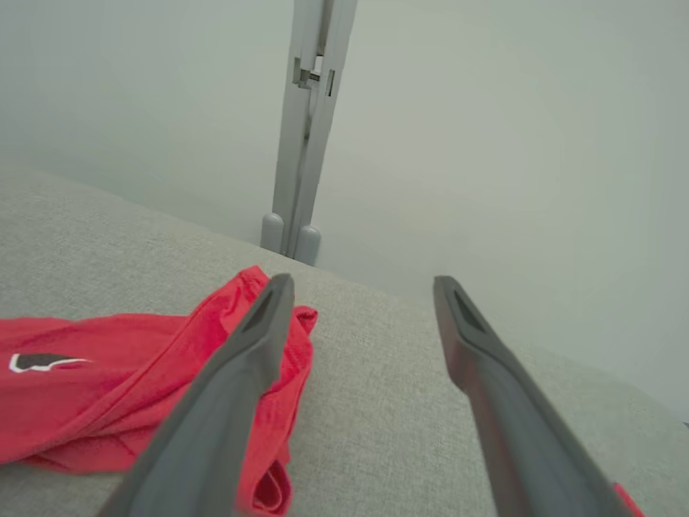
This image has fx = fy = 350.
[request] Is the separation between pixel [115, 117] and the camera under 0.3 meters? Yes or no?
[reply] No.
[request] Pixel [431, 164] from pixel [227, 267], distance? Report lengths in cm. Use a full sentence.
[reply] From pixel [431, 164] to pixel [227, 267] it is 35.4 centimeters.
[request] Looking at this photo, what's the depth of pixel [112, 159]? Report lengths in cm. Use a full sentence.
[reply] Relative to the camera, pixel [112, 159] sits at a depth of 67.6 centimeters.
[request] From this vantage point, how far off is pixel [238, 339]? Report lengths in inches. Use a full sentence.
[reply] In camera coordinates, pixel [238, 339] has a depth of 3.3 inches.
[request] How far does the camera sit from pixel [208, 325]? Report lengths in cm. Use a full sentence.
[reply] Pixel [208, 325] lies at roughly 21.7 centimeters from the camera.
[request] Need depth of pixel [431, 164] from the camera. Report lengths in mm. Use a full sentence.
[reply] The z-distance from the camera to pixel [431, 164] is 542 millimeters.
